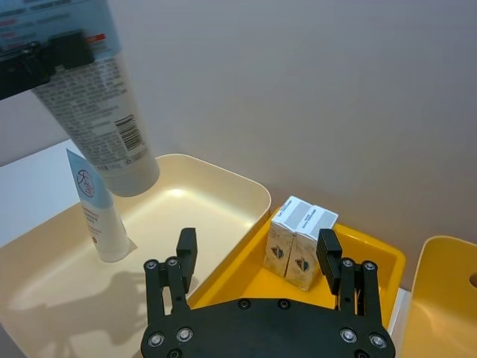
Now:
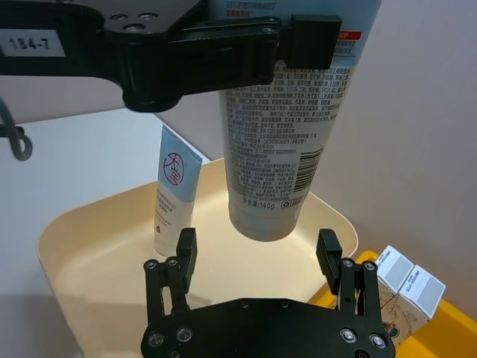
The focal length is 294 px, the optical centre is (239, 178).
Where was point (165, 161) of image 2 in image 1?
[77, 179]
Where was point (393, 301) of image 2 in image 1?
[295, 240]
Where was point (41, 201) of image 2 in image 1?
out of view
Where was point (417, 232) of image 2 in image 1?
[311, 178]
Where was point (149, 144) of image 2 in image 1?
hidden
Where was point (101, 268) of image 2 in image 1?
[53, 288]
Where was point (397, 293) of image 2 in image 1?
[295, 232]
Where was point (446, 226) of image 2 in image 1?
[327, 166]
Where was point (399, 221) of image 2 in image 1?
[296, 173]
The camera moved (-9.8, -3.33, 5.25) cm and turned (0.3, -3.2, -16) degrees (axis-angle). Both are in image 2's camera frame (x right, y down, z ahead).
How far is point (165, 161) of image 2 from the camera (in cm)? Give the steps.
Match in image 1: (77, 179)
Lens distortion: small
Corrected for the turn = (77, 179) rotated by (-0.3, 3.2, 16) degrees = (103, 139)
Shift in x = 103 − 165 = -62 px
Pixels from centre = 103 − 239 = -136 px
Depth = (focal length × move right − pixels from centre × move ahead) ÷ shift = (294 × (-9.8) − (-136) × 5.25) ÷ (-62) = (-2881.2 − (-714)) ÷ (-62) = -2167.2 ÷ (-62) = 35.0 cm
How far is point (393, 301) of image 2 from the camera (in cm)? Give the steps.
Match in image 1: (295, 240)
Lens distortion: small
Corrected for the turn = (295, 240) rotated by (-0.3, 3.2, 16) degrees = (292, 258)
Shift in x = 292 − 393 = -101 px
Pixels from centre = 292 − 239 = 53 px
Depth = (focal length × move right − pixels from centre × move ahead) ÷ shift = (294 × (-9.8) − 53 × 5.25) ÷ (-101) = (-2881.2 − 278.25) ÷ (-101) = -3159.45 ÷ (-101) = 31.3 cm
